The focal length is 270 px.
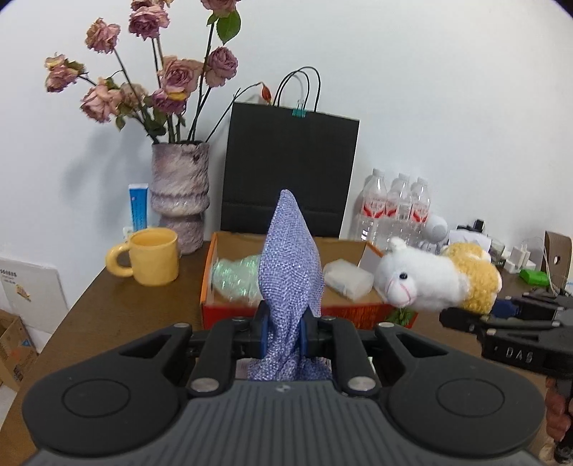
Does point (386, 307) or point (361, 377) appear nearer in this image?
point (361, 377)

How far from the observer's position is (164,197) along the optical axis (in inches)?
19.76

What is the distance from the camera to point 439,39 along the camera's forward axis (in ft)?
1.669

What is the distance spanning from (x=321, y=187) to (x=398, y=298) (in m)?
0.371

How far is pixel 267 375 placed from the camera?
0.108 metres

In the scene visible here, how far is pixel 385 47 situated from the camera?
1.710ft

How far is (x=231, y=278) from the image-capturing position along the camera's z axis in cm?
40.8

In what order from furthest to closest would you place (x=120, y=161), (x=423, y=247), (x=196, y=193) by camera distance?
(x=423, y=247) → (x=120, y=161) → (x=196, y=193)

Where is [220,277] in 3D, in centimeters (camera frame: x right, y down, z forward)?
(-10.1, 5.7, 41.1)

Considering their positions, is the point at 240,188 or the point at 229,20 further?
the point at 240,188

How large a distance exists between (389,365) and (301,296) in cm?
5.9

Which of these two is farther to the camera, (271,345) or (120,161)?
(120,161)

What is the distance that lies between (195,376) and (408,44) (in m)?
0.811

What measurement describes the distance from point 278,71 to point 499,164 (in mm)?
788

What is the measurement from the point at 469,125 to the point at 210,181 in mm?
775

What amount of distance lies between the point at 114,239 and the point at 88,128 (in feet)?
1.049

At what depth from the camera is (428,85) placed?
0.569 metres

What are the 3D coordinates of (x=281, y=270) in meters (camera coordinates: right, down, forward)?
(-0.001, 0.014, 0.130)

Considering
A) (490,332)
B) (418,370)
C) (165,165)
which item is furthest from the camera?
(165,165)

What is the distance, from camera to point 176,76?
33.6 cm

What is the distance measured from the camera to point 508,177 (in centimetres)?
70.1

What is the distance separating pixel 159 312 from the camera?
380 millimetres

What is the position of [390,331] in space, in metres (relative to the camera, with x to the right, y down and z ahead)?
(0.040, 0.034, 0.091)
